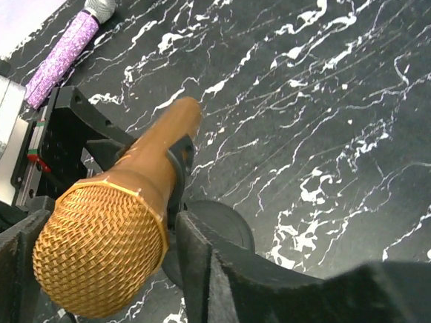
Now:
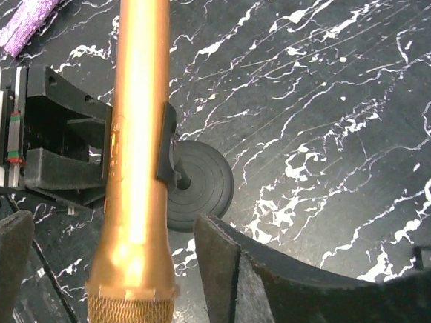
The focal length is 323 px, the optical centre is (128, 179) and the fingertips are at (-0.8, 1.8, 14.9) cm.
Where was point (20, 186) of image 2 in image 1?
[26, 206]
